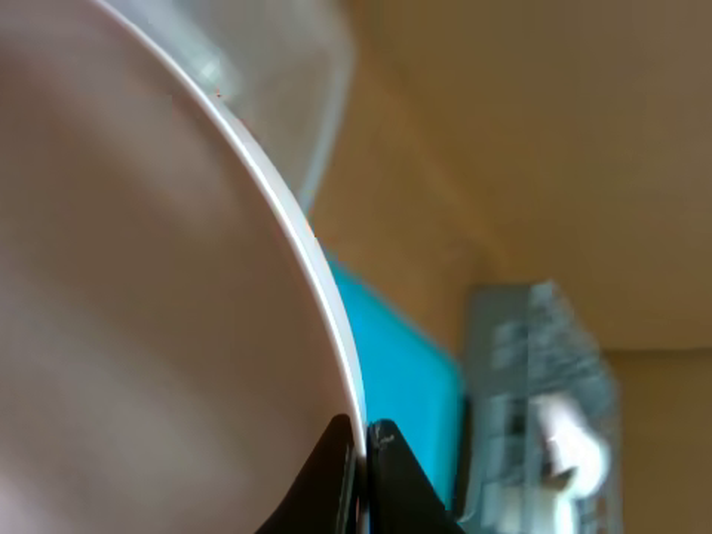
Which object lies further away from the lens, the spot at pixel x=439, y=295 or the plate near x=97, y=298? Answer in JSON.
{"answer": "spot at pixel x=439, y=295"}
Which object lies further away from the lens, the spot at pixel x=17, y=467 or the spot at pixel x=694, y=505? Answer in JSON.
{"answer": "spot at pixel x=694, y=505"}
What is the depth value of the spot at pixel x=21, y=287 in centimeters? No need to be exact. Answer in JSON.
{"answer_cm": 12}
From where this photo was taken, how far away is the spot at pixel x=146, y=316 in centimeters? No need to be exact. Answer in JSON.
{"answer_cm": 11}
